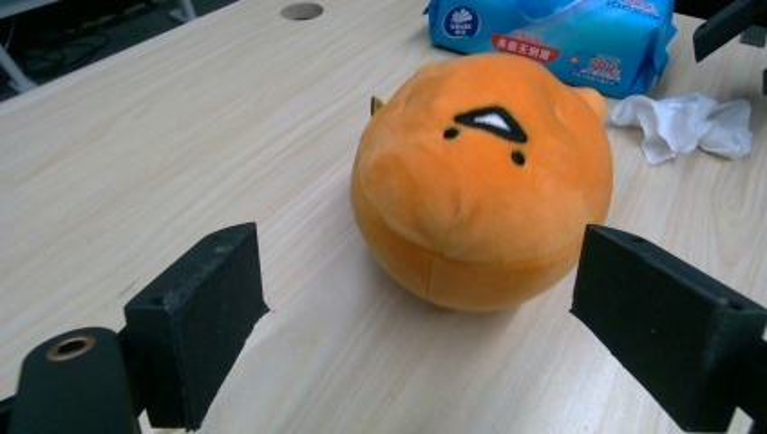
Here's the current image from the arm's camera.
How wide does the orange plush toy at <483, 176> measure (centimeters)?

Roughly 11.2 centimeters

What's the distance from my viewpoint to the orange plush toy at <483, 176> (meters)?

Roughly 0.141 meters

